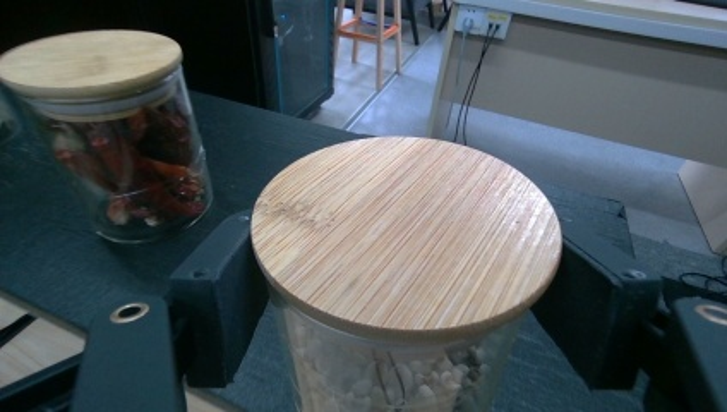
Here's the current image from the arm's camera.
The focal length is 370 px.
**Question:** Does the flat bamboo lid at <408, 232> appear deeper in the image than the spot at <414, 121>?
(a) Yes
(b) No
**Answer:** b

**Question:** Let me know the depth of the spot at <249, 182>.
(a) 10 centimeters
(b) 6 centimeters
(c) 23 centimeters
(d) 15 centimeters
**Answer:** c

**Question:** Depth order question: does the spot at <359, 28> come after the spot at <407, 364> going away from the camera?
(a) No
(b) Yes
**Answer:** b

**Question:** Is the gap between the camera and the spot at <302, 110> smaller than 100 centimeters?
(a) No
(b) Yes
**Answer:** a

